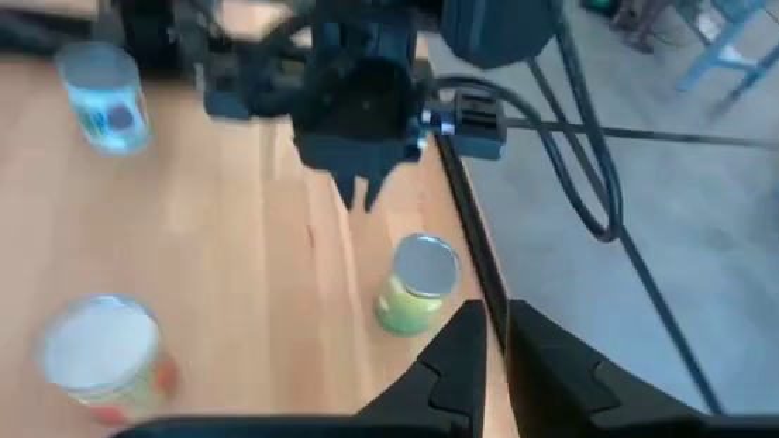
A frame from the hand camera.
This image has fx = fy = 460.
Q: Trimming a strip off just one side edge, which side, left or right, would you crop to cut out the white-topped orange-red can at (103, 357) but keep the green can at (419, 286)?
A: Left
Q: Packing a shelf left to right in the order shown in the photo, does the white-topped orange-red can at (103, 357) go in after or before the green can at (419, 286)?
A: Before
